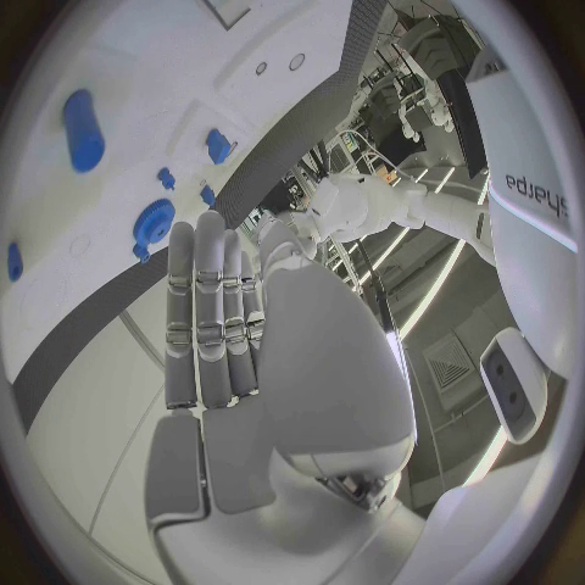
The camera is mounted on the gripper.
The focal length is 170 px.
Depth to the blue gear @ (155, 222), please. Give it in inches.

6.3 inches.

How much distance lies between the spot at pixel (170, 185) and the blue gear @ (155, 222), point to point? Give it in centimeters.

5.1 centimeters.

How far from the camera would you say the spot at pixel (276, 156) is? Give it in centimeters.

37.1 centimeters.

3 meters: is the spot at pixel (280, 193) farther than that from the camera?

No.

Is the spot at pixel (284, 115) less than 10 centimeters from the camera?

No.

